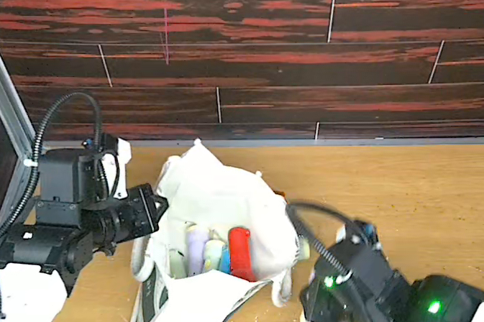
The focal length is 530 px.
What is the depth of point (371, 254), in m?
0.558
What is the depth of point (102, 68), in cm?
107.6
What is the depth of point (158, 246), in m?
0.734
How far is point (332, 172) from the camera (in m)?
1.162
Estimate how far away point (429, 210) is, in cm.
109.5
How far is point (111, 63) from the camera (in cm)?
107.0
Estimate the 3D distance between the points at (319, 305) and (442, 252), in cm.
47.8
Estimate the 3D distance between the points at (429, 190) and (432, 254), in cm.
16.4
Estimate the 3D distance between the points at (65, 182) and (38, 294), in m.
0.133
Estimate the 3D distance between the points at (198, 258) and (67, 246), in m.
0.452
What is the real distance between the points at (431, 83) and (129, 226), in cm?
74.4
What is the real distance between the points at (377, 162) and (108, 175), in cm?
71.1
